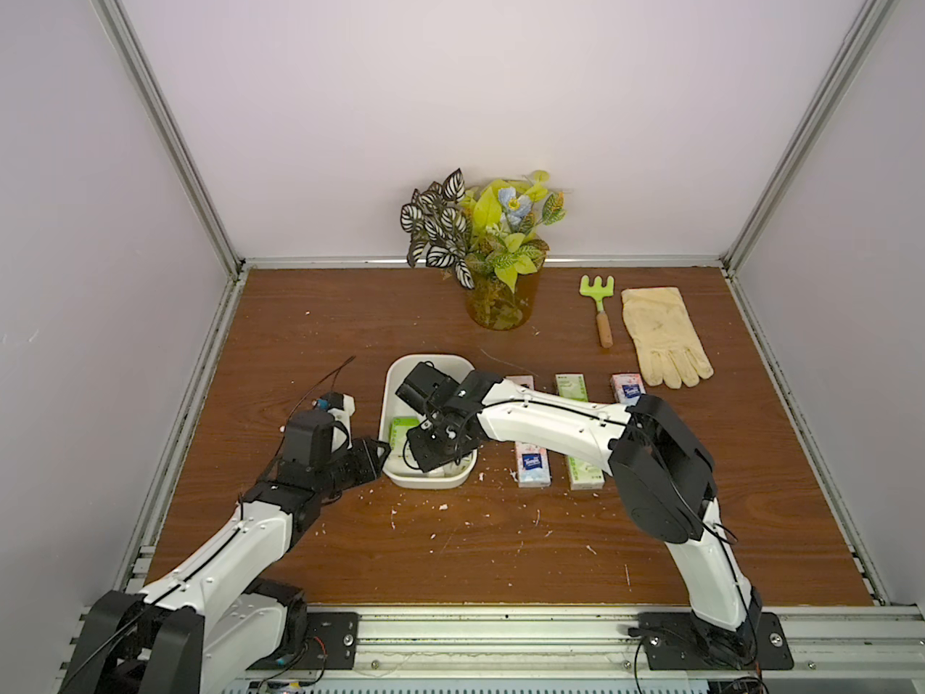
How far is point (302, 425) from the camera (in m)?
0.69
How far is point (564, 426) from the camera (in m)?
0.57
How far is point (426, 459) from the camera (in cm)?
79.7
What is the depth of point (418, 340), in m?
1.11
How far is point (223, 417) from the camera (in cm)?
99.2
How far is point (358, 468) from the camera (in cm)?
78.0
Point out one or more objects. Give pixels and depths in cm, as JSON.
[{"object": "amber vase with plants", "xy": [490, 231], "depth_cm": 98.3}]
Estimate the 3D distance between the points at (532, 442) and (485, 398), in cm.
7.8
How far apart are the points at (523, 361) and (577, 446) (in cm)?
51.4
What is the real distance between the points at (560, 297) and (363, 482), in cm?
60.4
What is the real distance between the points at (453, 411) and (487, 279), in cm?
36.1
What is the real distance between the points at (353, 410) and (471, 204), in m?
0.44
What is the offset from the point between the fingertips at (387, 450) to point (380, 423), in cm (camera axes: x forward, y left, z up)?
1.9, 1.5, 4.1
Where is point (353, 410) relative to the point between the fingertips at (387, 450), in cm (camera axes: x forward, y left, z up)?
-4.6, 4.9, 7.6
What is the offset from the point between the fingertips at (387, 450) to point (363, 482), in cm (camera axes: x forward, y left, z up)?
-9.9, 2.3, -2.1
